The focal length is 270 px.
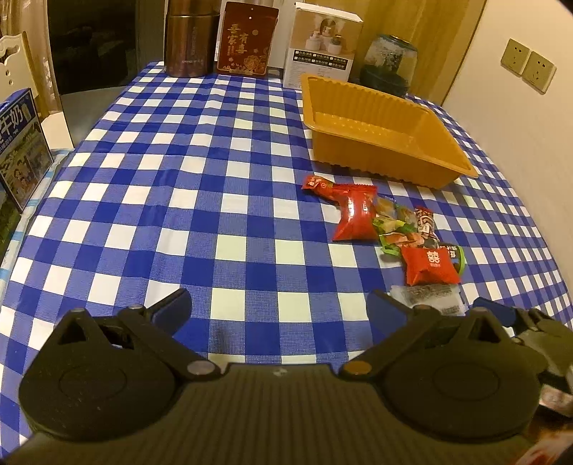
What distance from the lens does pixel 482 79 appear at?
0.499m

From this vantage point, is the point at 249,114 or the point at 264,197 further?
the point at 249,114

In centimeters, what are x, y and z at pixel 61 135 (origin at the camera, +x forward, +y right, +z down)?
(67.6, -77.6, -32.6)

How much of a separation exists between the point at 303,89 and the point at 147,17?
54.6 centimetres

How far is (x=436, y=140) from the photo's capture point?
0.407 metres

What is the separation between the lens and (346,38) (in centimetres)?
42.0

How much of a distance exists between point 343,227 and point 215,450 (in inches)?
9.91

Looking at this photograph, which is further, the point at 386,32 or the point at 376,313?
the point at 386,32

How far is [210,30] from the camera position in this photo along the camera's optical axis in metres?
0.424

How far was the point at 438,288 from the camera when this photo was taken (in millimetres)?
226

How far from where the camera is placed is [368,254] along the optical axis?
0.270 metres

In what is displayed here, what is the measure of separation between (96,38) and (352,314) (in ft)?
2.920

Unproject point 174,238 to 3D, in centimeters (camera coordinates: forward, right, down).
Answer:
(23.8, -9.8, 1.2)

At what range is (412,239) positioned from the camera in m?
0.261

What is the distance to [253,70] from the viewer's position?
506 mm

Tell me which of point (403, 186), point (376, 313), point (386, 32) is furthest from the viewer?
point (386, 32)

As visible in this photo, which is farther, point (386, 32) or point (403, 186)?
point (386, 32)

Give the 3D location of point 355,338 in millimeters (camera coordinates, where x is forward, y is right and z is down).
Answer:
(208, 65, 96)

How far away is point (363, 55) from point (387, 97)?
24.4 centimetres

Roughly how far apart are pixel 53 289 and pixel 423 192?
0.475 meters

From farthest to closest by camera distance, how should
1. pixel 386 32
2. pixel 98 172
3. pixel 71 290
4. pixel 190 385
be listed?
pixel 386 32, pixel 98 172, pixel 71 290, pixel 190 385

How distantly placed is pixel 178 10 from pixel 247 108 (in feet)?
0.868

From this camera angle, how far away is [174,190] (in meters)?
0.276
